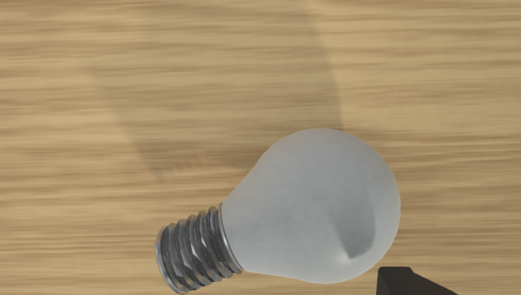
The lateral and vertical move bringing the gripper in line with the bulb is 0.029 meters right and 0.017 meters up.
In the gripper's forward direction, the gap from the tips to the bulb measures 0.008 meters.
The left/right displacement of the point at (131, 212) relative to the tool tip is 0.036 meters left.
